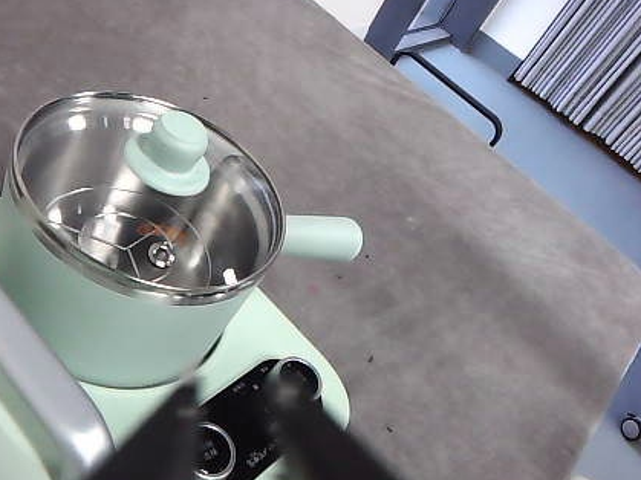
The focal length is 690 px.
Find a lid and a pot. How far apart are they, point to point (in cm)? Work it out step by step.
Lid: at (138, 190), depth ~ 37.3 cm
Pot: at (141, 223), depth ~ 37.4 cm
Offset across the image ~ 1.8 cm
Depth offset = 37.4 - 37.3 = 0.1 cm
Straight-line distance = sqrt(offset across the image**2 + depth offset**2) = sqrt(1.8**2 + 0.1**2) = 1.8 cm
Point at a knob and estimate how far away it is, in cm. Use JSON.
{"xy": [216, 448], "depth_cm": 36.8}
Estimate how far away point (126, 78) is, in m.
0.713
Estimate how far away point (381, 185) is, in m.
0.770
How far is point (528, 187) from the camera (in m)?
0.911
